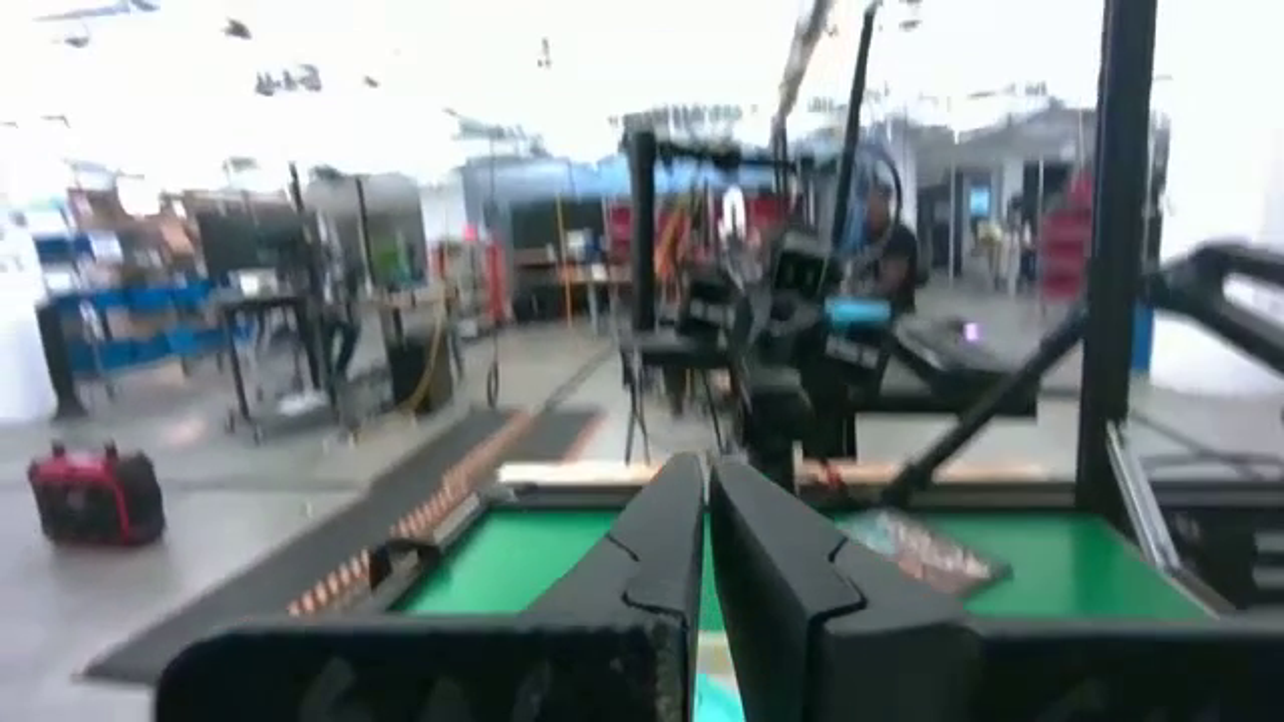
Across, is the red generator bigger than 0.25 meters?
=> Yep
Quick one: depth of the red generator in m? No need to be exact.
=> 2.8 meters.
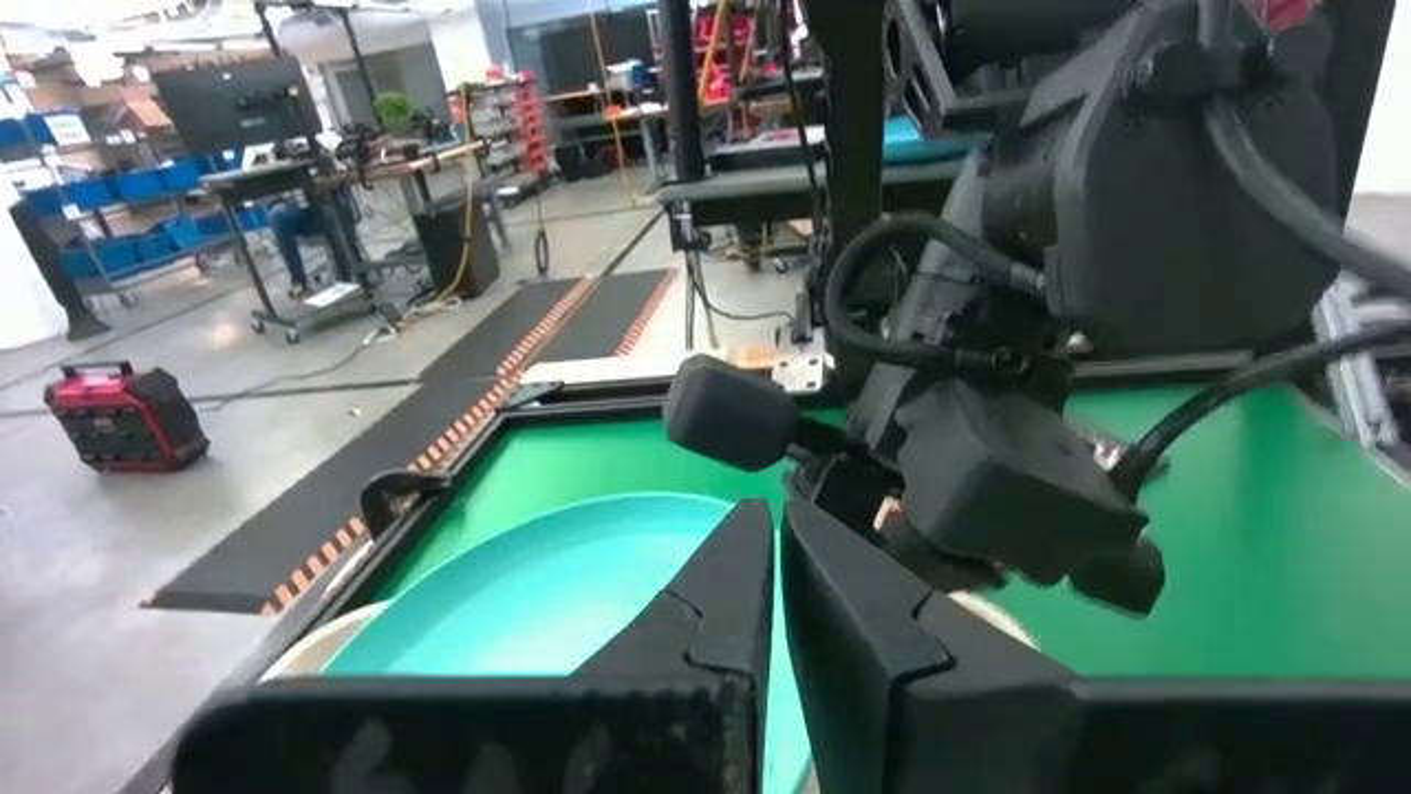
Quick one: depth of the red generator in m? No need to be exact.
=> 2.7 meters.
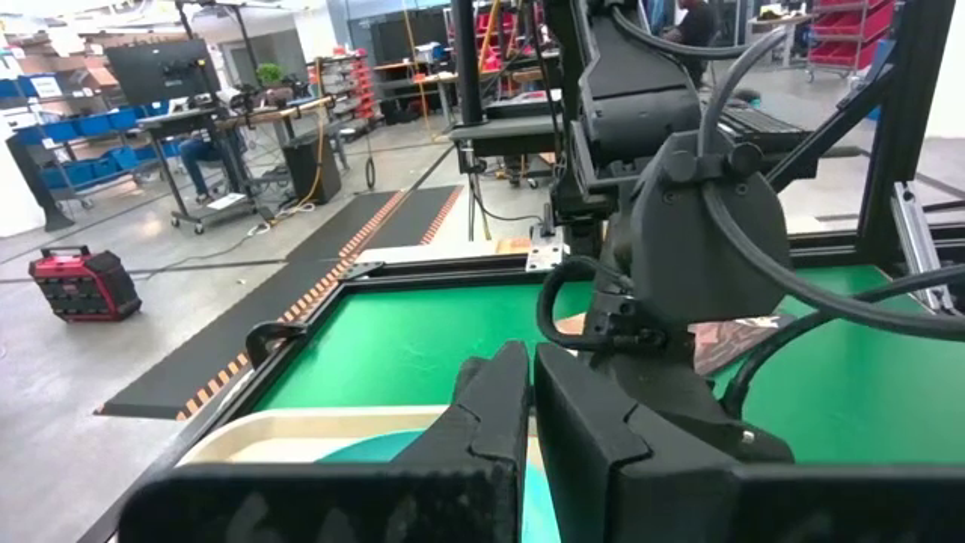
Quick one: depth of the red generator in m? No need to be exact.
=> 2.8 meters.
